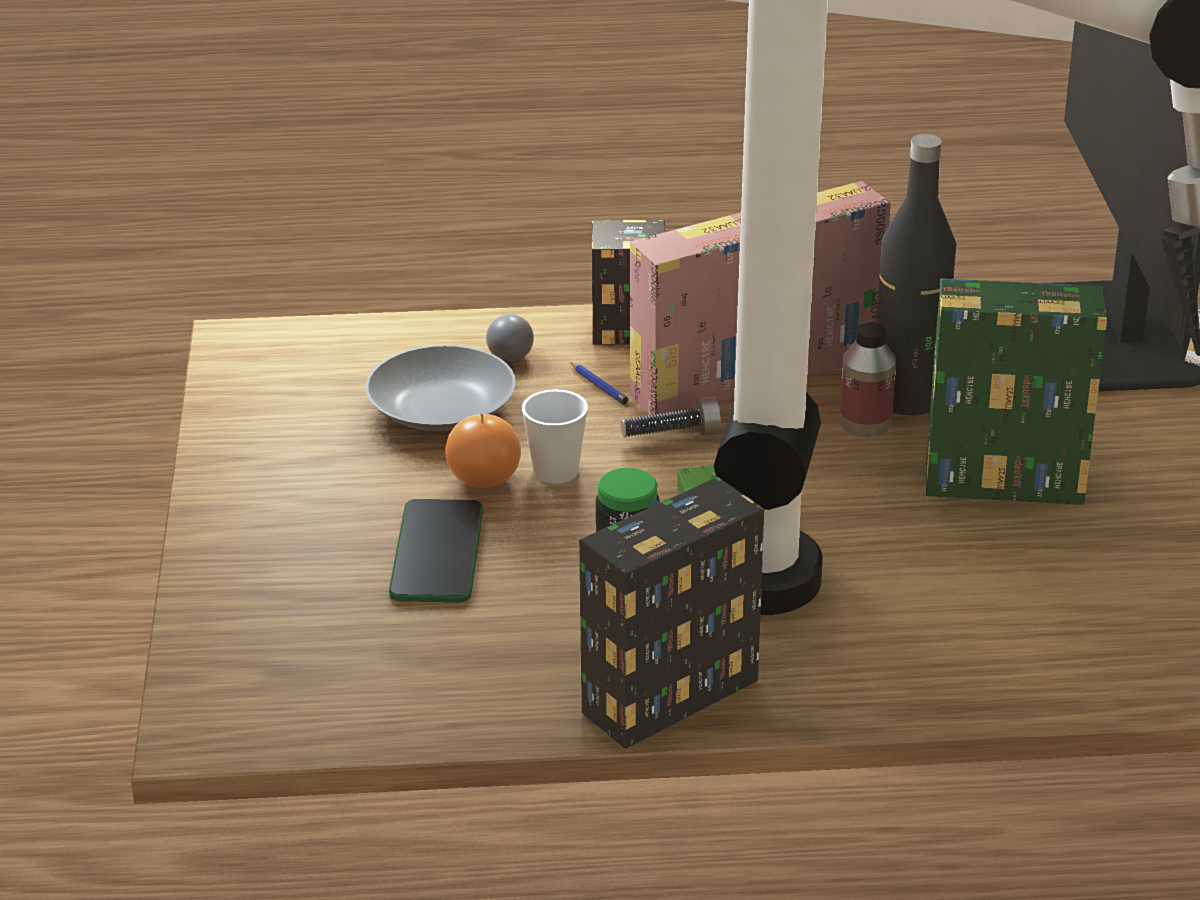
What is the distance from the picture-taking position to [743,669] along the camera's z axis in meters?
2.22

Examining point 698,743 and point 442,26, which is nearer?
point 698,743

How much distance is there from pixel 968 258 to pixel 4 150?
1766 millimetres

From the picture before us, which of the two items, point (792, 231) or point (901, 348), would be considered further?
point (901, 348)

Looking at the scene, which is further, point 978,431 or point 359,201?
point 359,201

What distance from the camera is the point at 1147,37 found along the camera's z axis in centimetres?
200.4

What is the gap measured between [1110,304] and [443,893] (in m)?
1.03

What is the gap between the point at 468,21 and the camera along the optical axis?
5027mm

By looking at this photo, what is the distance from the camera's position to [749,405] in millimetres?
2230

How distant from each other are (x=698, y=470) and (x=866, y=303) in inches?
12.60

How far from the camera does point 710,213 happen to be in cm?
433.9

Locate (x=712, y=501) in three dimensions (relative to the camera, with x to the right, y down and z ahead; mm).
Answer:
(97, 45, 2149)

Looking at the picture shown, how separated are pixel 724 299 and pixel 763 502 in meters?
0.37

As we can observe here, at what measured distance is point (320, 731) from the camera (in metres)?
2.19

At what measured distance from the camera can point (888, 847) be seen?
9.833 ft

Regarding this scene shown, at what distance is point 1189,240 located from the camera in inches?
81.15

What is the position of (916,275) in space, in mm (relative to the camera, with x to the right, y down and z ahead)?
(321, -177, 2520)

